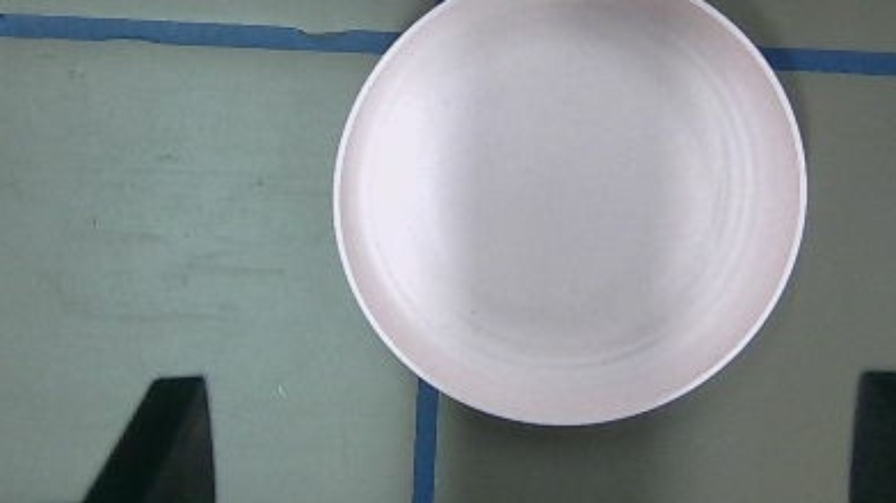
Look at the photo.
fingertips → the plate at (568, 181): 0.310 meters.
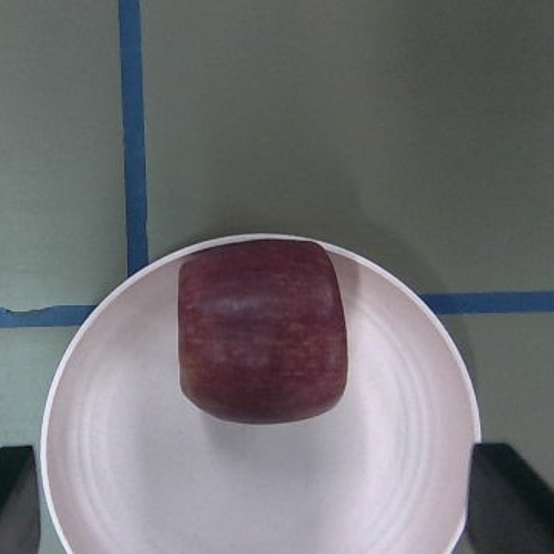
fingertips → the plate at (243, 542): 0.210 meters.
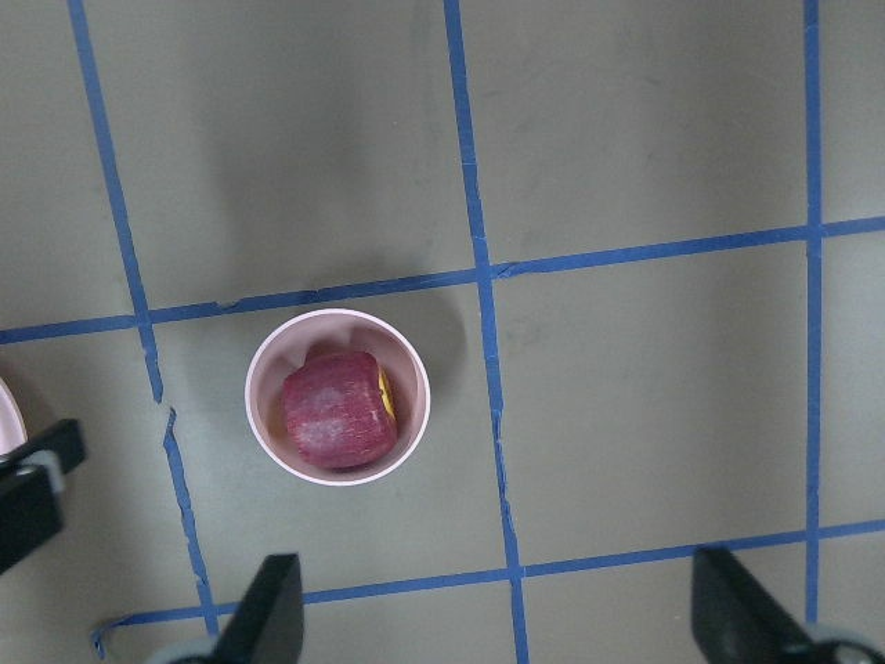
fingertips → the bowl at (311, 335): 0.320 meters.
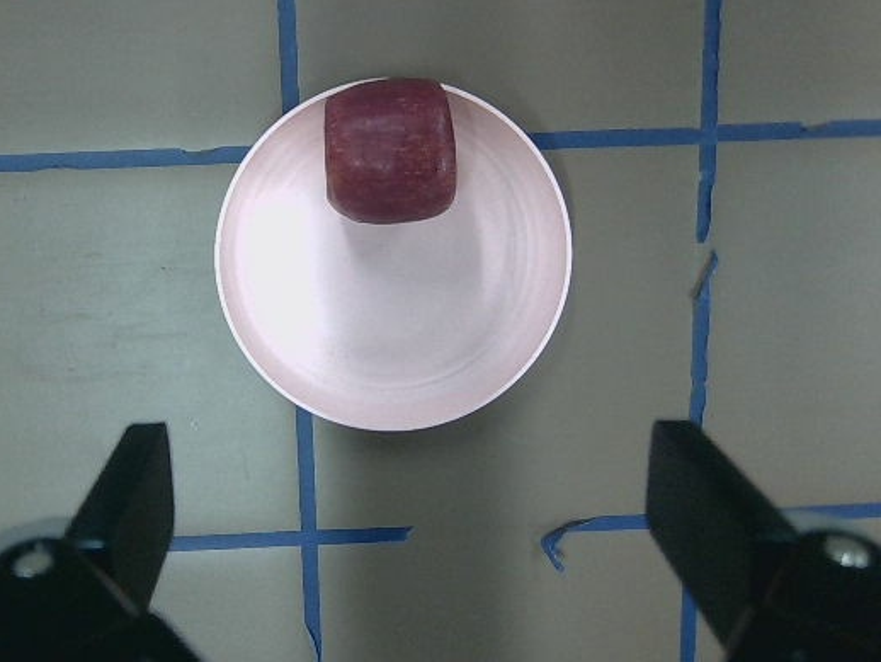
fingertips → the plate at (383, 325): 0.308 meters.
